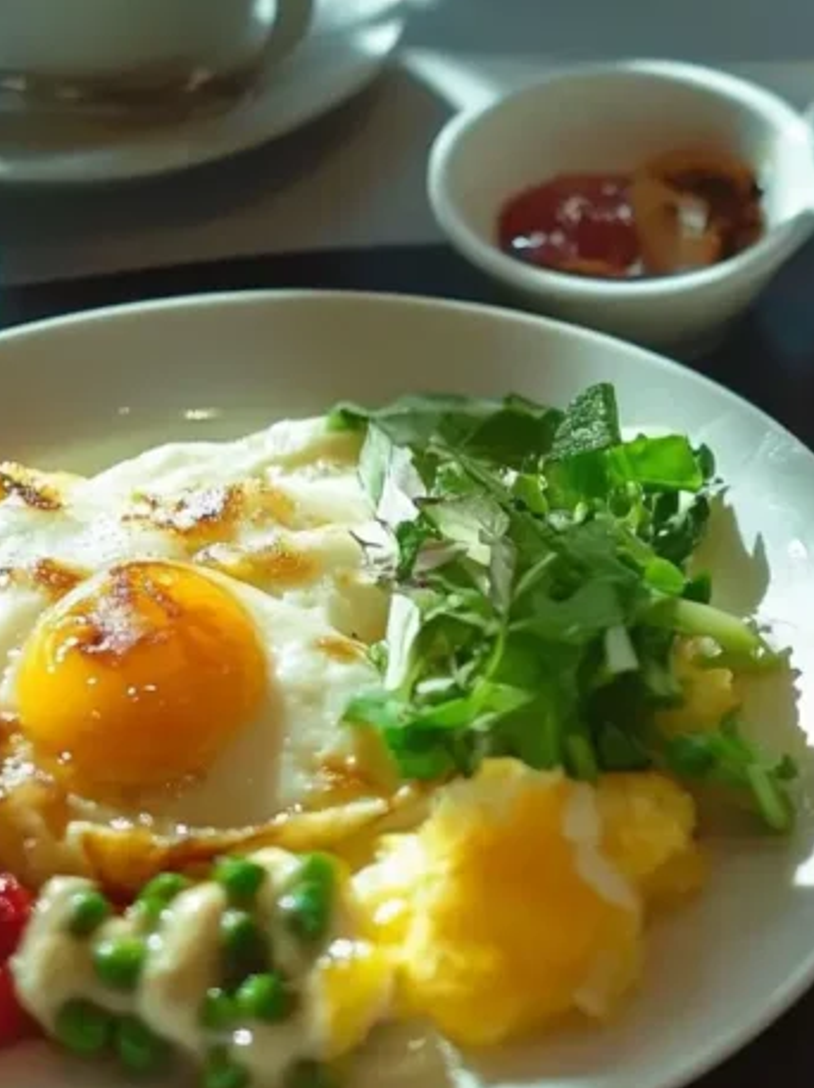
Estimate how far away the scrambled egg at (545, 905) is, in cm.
44.7
